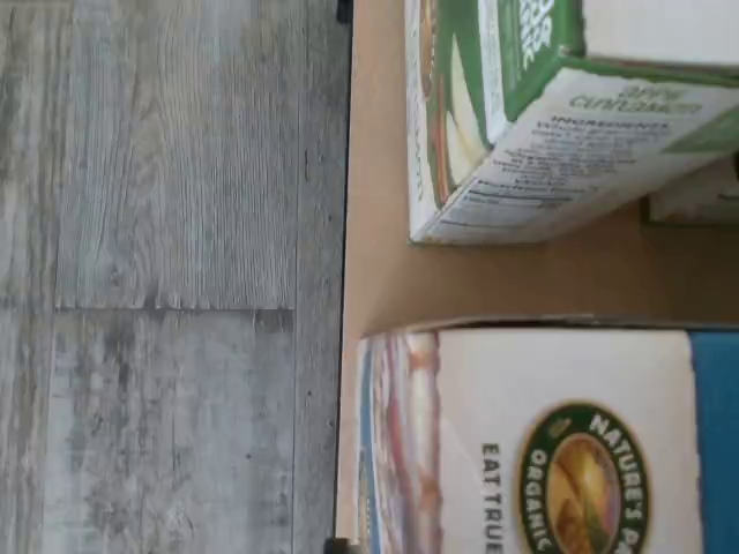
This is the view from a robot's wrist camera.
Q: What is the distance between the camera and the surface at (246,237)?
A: 39.8 cm
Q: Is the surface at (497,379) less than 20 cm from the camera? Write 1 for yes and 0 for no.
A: 1
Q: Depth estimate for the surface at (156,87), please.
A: 40.4 cm
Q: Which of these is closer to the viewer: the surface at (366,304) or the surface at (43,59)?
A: the surface at (366,304)
